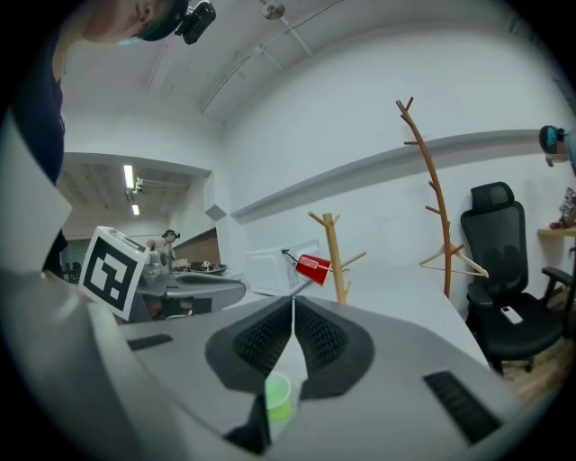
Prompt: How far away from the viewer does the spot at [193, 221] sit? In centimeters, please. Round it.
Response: The depth is 273 centimeters.

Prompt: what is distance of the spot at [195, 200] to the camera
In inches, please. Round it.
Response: It's 104 inches away.

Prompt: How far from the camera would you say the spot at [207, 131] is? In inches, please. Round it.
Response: Its depth is about 63 inches.

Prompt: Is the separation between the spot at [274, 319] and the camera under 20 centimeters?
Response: yes

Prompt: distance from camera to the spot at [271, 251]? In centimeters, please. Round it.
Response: That's 65 centimeters.

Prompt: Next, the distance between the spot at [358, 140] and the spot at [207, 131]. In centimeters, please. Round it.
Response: Straight line: 214 centimeters.

